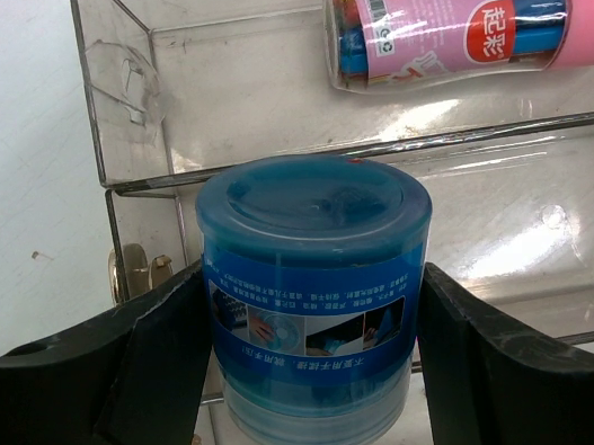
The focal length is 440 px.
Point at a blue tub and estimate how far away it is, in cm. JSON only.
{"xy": [313, 285], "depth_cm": 9.6}
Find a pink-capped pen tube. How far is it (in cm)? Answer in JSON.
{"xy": [477, 20], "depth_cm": 16.7}
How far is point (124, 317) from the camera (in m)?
0.09
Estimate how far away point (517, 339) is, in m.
0.08
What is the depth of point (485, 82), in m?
0.21
